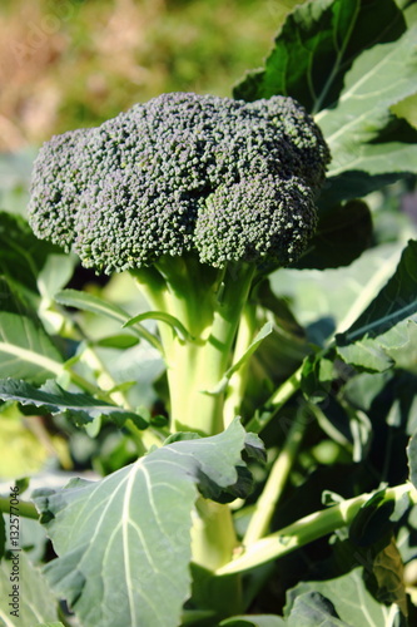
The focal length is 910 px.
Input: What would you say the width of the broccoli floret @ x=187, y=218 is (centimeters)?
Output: 15.1 centimeters.
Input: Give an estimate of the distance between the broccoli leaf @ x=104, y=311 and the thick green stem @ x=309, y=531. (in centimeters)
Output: 14.3 centimeters.
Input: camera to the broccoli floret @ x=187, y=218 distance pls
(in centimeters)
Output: 40.5 centimeters.
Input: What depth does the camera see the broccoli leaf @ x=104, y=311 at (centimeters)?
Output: 44.6 centimeters.
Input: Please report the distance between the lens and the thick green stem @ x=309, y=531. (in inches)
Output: 16.8 inches.
